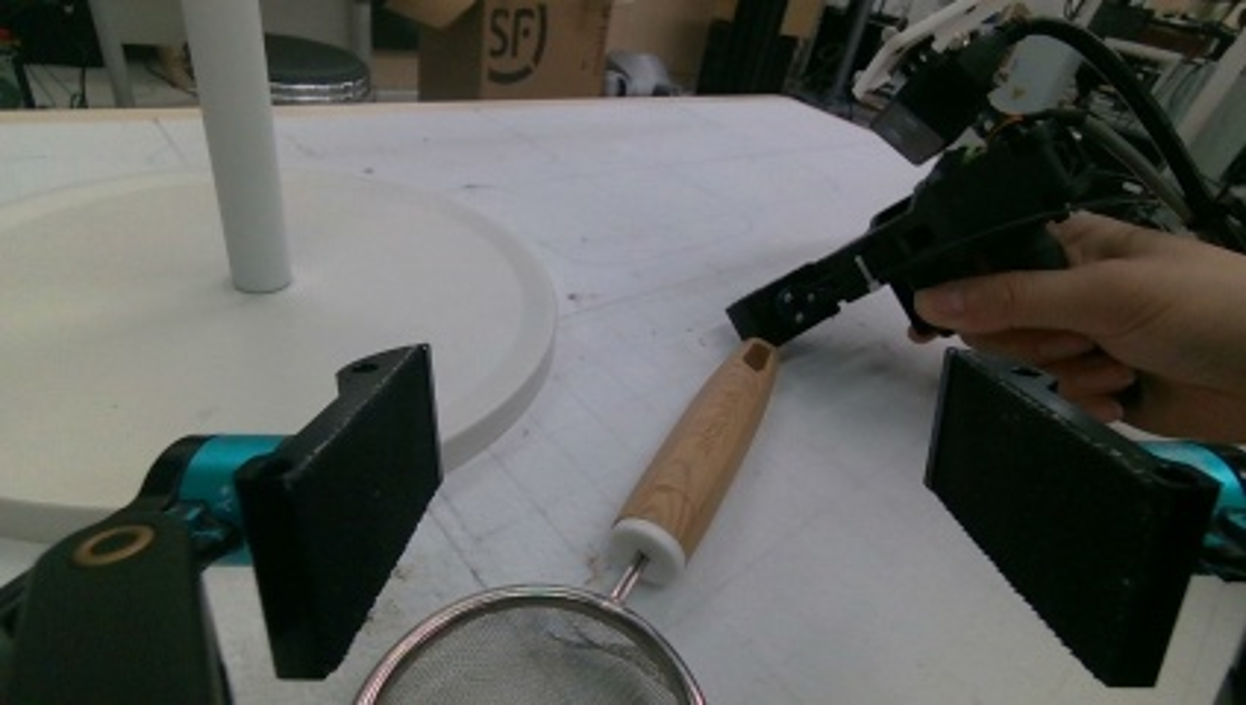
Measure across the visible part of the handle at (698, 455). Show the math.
Physical span ~ 2.3 cm
Endpoints: (668, 437), (734, 477)
Apparent span = sqrt((734 - 668)**2 + (477 - 437)**2) = 77 px
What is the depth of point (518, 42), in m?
1.76
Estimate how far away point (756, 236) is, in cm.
37.6
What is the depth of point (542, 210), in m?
0.35
